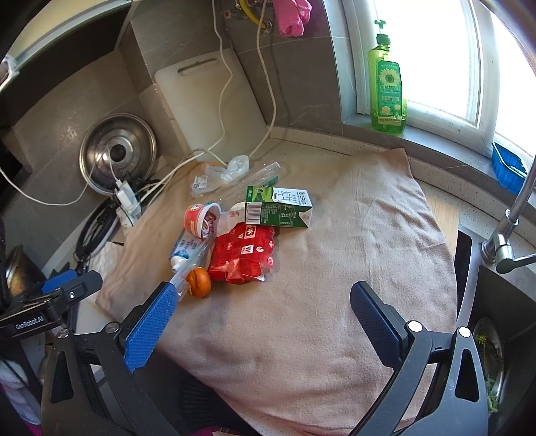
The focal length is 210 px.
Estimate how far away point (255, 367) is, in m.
0.199
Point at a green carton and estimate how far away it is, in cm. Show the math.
Location: (268, 206)
Edge pixels: (246, 204), (311, 209)
Span in the image = √((311 - 246)² + (209 - 204)²) = 65 px
Actual span ≈ 10.1 cm
Distance = focal length × actual span / span in the image = 210 × 10.1 / 65 = 32.6 cm
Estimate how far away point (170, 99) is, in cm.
43.3
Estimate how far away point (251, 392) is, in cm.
17.8
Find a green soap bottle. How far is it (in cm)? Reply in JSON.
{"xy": [388, 102], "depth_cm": 33.5}
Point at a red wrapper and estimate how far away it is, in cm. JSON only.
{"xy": [243, 258], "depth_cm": 28.5}
